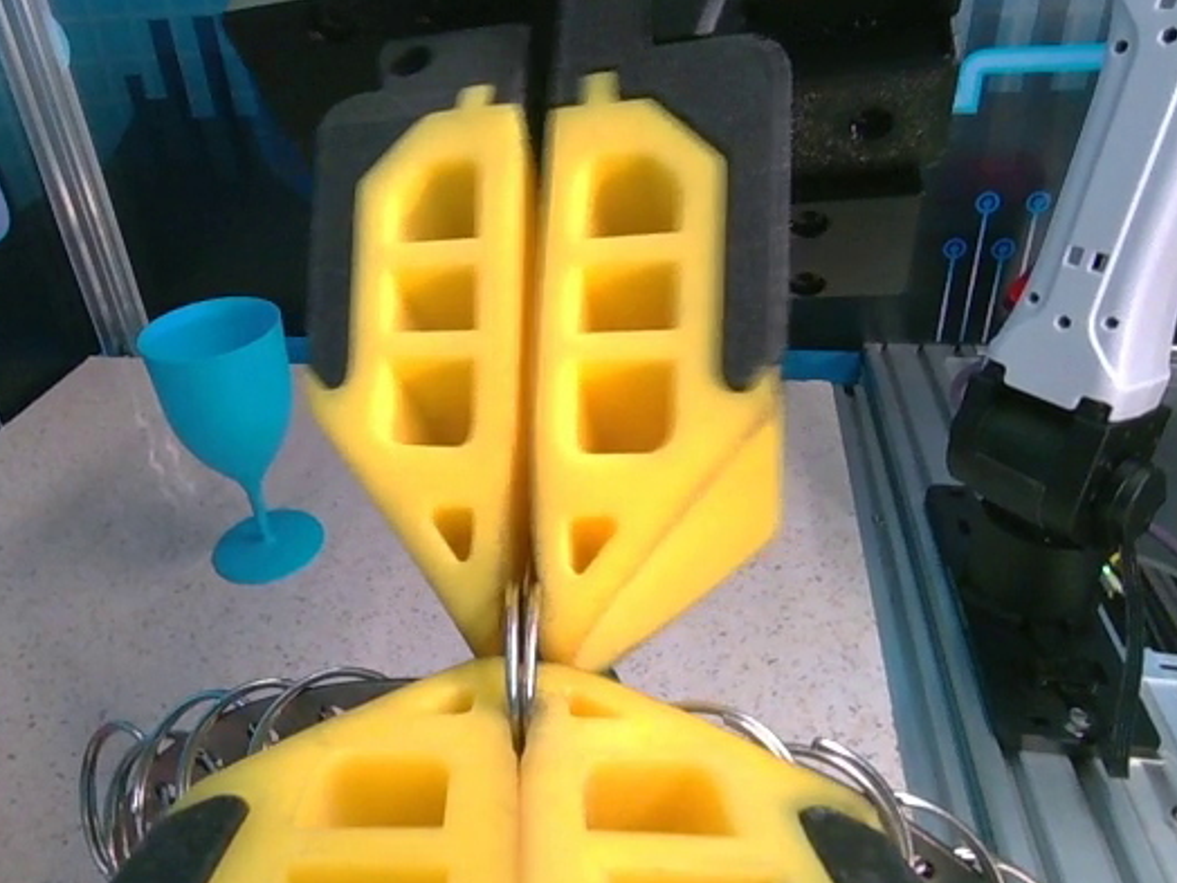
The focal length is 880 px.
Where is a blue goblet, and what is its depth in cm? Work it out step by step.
Position in the image: (227, 329)
Endpoints: (200, 304), (289, 572)
Size in the image = sqrt((289 - 200)**2 + (572 - 304)**2) = 282 px
Real size ~ 18.2 cm
Distance = focal length * real size / size in the image = 880 * 18.2 / 282 = 56.8 cm
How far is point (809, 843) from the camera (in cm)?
5.9
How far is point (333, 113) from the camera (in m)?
0.110
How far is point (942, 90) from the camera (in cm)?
11.9
